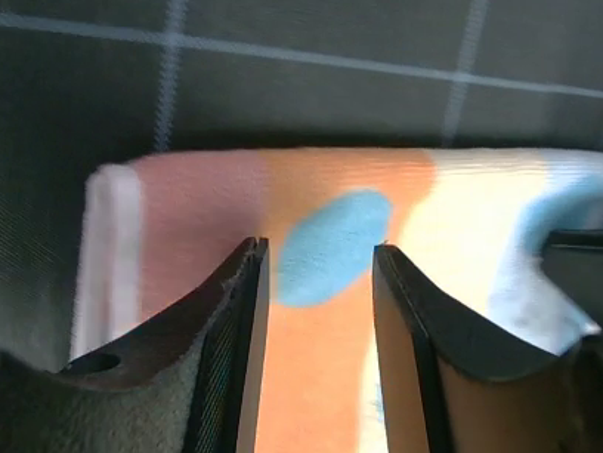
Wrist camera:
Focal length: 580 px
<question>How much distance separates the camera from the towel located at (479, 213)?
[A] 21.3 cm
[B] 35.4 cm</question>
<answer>A</answer>
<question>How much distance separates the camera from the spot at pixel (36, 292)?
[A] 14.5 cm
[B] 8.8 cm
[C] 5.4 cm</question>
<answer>A</answer>
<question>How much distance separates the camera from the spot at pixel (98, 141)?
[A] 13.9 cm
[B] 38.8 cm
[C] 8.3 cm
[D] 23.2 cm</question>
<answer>A</answer>
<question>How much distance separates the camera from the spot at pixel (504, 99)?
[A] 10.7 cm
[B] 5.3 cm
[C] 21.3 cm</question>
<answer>C</answer>
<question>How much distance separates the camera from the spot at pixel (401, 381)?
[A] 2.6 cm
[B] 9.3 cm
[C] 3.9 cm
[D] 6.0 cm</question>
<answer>B</answer>
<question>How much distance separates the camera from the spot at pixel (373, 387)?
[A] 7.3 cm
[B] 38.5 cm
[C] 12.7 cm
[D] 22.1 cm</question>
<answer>D</answer>
